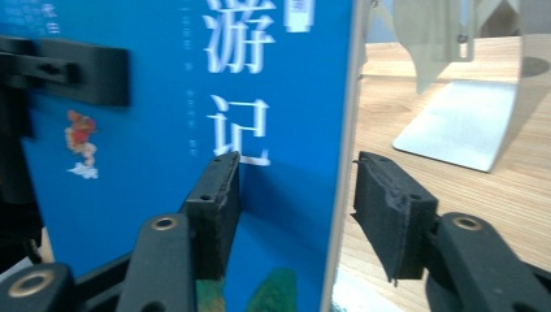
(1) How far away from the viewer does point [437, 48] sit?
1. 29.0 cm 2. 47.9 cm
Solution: 1
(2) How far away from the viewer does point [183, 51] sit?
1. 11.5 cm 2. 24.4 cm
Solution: 1
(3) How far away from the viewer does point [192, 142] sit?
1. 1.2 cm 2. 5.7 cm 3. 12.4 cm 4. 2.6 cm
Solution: 3
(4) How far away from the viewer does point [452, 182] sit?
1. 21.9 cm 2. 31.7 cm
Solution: 1
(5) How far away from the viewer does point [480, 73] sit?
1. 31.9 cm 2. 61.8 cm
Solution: 1
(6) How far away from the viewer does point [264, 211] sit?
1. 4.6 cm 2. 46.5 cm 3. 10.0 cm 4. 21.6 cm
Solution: 3
